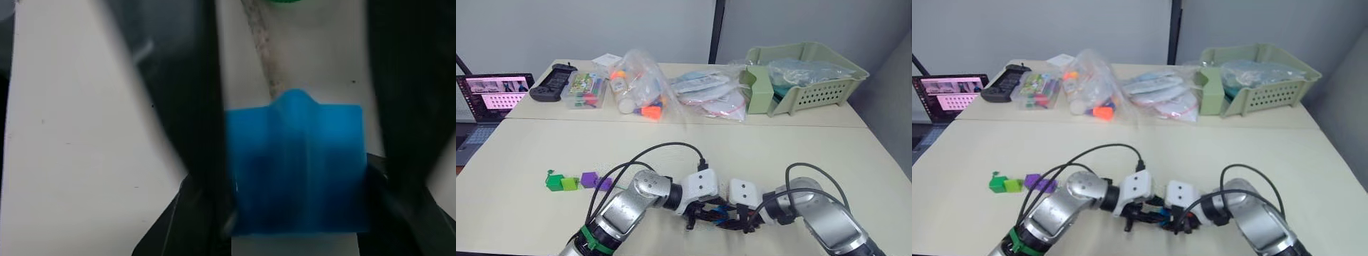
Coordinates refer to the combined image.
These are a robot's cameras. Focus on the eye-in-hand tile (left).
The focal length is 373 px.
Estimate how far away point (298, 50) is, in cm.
10.9
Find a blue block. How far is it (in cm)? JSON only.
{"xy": [298, 168], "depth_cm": 7.6}
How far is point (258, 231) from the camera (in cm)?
7.6
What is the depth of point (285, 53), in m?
0.109
